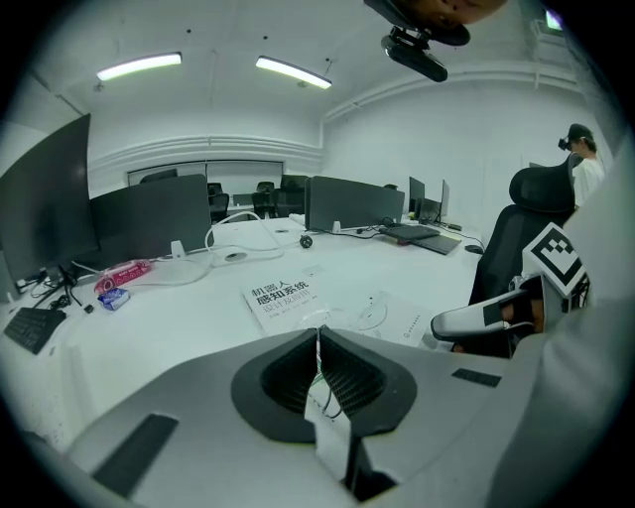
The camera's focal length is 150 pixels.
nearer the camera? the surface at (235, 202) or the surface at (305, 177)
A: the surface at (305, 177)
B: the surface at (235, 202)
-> A
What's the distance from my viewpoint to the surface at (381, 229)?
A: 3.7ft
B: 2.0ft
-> B
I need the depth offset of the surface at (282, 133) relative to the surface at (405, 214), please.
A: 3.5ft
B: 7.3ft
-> A
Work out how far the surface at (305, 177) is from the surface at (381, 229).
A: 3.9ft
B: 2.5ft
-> A
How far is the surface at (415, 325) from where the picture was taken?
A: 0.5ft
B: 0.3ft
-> A
